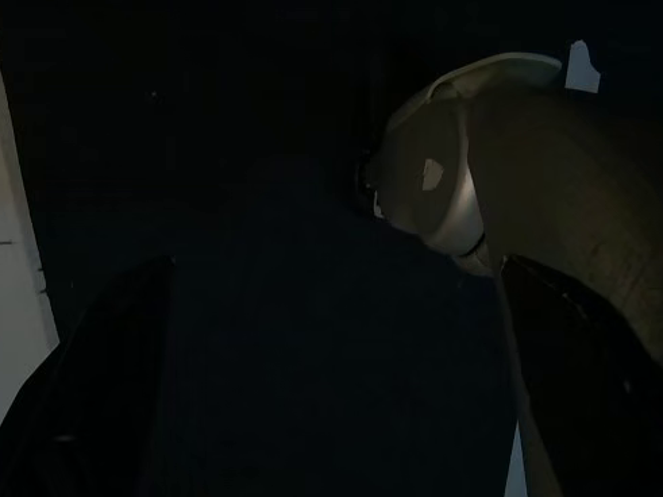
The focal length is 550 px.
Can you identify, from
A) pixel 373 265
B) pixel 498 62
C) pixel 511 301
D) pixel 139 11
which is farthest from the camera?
pixel 373 265

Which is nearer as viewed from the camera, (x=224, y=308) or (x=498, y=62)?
(x=498, y=62)

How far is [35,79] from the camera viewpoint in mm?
572

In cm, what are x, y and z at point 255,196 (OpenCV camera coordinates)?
(-8.9, -6.2, 63.9)

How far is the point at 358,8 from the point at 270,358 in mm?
440

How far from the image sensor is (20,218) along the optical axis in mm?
640

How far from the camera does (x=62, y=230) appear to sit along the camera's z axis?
648 mm

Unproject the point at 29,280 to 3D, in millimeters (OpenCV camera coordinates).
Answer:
(-380, 40, 673)

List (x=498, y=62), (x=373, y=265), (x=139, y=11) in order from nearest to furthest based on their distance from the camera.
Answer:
(x=498, y=62) → (x=139, y=11) → (x=373, y=265)

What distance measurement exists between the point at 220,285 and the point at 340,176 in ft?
0.668

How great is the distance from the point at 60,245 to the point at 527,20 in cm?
59.2

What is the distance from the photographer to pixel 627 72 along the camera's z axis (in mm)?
597

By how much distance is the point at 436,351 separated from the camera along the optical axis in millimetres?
736

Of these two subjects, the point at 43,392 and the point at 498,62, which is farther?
the point at 498,62

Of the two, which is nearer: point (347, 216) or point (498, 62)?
point (498, 62)

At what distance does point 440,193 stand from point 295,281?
1.455 ft

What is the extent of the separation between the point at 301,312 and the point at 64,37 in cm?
41.7

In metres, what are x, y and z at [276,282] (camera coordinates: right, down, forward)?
(-0.070, 0.042, 0.684)

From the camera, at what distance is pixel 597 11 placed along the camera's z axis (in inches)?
22.48

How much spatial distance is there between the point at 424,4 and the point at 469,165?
1.297 ft

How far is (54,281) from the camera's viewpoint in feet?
2.221

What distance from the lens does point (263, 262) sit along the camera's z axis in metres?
0.673

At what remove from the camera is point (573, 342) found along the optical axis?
0.287 ft
